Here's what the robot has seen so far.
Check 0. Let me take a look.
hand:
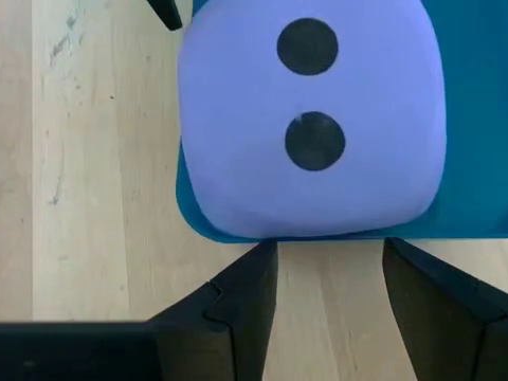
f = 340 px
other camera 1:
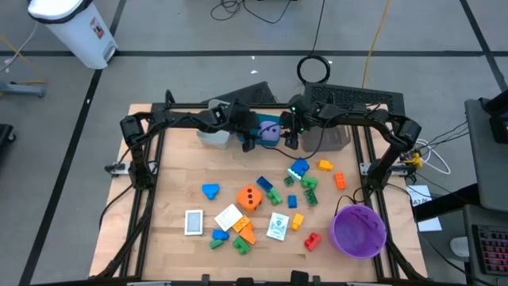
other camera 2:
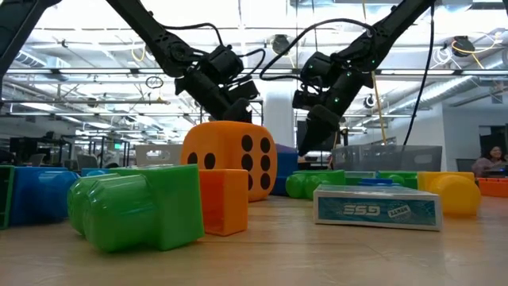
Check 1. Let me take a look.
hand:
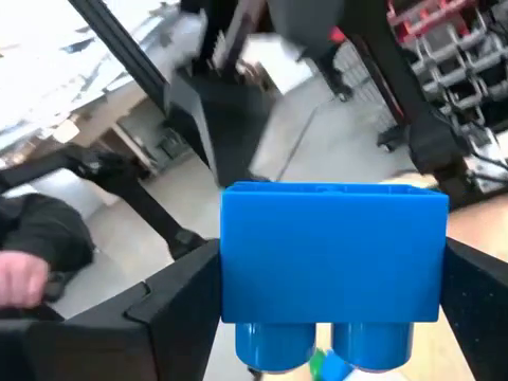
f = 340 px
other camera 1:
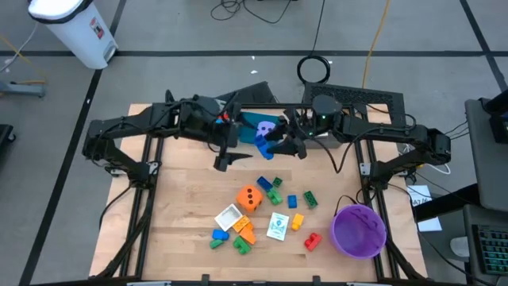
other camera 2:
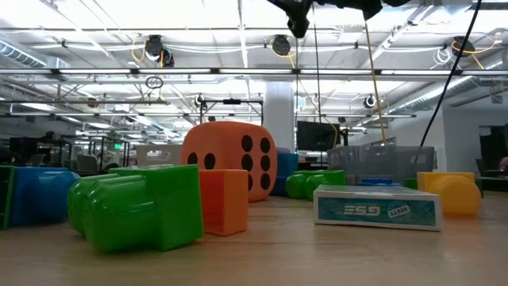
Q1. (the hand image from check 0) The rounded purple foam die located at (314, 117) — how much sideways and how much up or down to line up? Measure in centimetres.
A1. 0.5 cm left, then 4.3 cm up

